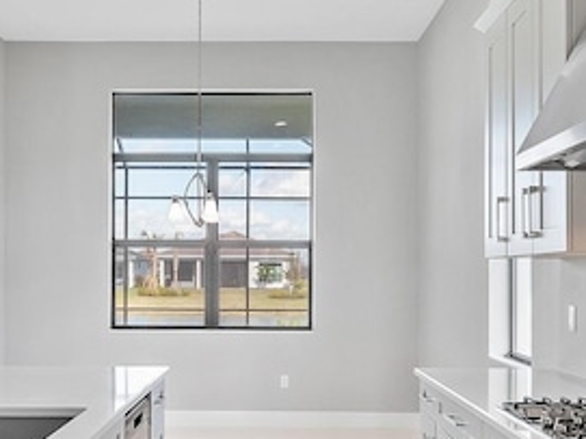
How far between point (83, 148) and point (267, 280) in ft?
6.06

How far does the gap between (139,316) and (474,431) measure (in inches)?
187

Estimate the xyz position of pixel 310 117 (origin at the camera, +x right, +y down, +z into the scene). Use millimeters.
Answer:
(137, -824, 7238)

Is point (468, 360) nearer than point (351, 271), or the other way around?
point (468, 360)

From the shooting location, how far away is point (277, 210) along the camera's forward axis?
7267mm

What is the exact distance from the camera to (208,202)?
606cm

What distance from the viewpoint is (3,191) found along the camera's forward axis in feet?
23.1

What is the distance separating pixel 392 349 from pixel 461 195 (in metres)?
2.03

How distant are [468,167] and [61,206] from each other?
135 inches

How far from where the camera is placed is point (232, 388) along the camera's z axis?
7.07m

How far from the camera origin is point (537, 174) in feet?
10.1

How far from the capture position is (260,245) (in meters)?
7.25

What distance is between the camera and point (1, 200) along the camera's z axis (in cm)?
699

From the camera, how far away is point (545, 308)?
391 centimetres

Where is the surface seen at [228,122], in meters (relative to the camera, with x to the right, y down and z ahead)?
(-0.54, -0.79, 7.26)

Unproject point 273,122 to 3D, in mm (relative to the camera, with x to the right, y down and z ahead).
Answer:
(-165, -793, 7268)

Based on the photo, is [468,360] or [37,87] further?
[37,87]

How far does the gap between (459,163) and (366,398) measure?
7.91 feet

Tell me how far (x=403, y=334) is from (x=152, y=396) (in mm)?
4046

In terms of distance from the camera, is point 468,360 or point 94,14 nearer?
point 468,360

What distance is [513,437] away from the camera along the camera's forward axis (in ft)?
7.38
